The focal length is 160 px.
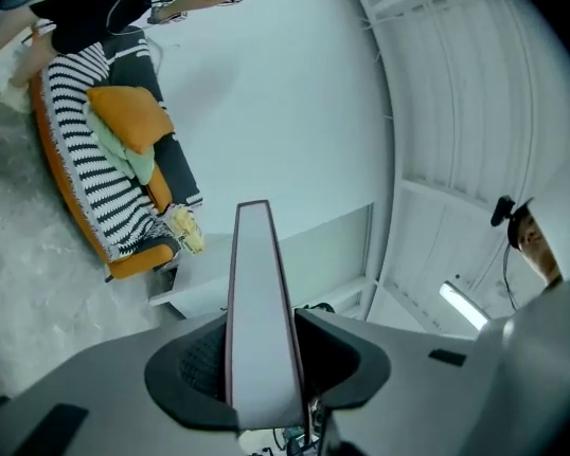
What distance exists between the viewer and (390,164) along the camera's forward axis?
172.8 cm

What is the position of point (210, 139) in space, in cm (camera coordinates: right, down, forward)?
(-52.7, -65.7, 101.0)

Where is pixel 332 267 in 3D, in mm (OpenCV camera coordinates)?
(723, 590, 2368)

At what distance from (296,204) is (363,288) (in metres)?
2.317

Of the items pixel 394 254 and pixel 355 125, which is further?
pixel 394 254

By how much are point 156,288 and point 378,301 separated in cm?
359.7

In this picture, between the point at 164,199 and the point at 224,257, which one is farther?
the point at 224,257

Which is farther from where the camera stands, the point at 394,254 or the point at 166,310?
the point at 394,254

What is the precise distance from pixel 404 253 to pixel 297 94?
8.104ft

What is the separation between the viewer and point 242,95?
0.958 m

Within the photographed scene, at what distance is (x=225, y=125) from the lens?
1010 millimetres

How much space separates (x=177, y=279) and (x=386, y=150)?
97.19 inches

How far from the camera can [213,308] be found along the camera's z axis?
111.1cm

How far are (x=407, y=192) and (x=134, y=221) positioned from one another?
2522 mm

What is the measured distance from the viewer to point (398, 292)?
7.966 ft

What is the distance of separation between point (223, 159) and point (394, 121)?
174.9 cm

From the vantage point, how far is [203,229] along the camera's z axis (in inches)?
50.21

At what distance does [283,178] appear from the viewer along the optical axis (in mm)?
1350

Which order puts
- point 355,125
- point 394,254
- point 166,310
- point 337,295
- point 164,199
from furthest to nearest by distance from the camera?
point 337,295, point 394,254, point 355,125, point 166,310, point 164,199

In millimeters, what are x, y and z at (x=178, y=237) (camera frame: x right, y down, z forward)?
(-518, 43, 681)

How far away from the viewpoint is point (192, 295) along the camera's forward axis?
98.0 cm

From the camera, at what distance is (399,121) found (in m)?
1.314

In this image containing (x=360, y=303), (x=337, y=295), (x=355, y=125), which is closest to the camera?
(x=355, y=125)
